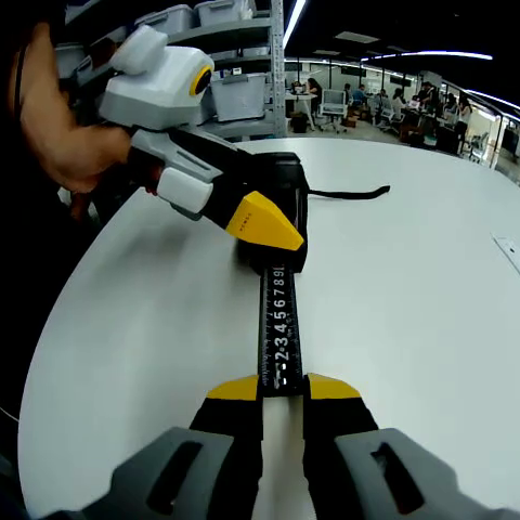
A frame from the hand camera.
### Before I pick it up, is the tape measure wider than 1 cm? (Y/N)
Y

